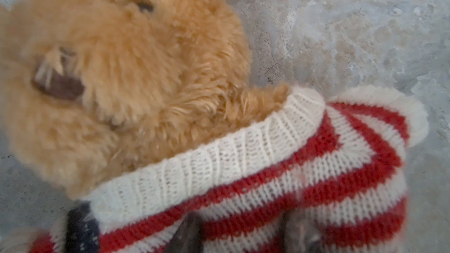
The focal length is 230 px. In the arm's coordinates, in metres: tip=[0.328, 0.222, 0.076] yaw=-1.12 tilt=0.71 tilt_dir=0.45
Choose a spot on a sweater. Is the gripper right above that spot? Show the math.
Sweater: pixel (319, 159)
Going straight down, the gripper lands at: (234, 226)
Offset right in the picture ~ 0.031 m
Offset up in the picture ~ 0.024 m
Picture right, in the arm's axes = (cos(yaw), sin(yaw)) = (cos(-1.12), sin(-1.12)) = (0.436, -0.900)
Picture up, in the arm's axes = (-sin(yaw), cos(yaw)) = (0.900, 0.436)
Move = offset right * picture right + offset up * picture up = 0.031 * (0.436, -0.900) + 0.024 * (0.900, 0.436) = (0.035, -0.017) m
Goal = tip + move = (0.328, 0.222) + (0.035, -0.017) = (0.363, 0.205) m
Distance to move = sqrt(0.035**2 + (-0.017)**2) = 0.039 m
Lined up (within 0.02 m)? 0.039 >= 0.02, so no
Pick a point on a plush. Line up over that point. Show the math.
Plush: pixel (133, 114)
Going straight down, the gripper lands at: (234, 226)
Offset right in the picture ~ -0.036 m
Offset up in the picture ~ 0.040 m
Picture right, in the arm's axes = (cos(yaw), sin(yaw)) = (cos(-1.12), sin(-1.12)) = (0.436, -0.900)
Picture up, in the arm's axes = (-sin(yaw), cos(yaw)) = (0.900, 0.436)
Move = offset right * picture right + offset up * picture up = -0.036 * (0.436, -0.900) + 0.040 * (0.900, 0.436) = (0.020, 0.050) m
Goal = tip + move = (0.328, 0.222) + (0.020, 0.050) = (0.348, 0.272) m
Distance to move = sqrt(0.020**2 + 0.050**2) = 0.054 m
Lined up to begin with (within 0.02 m)? 0.054 >= 0.02, so no
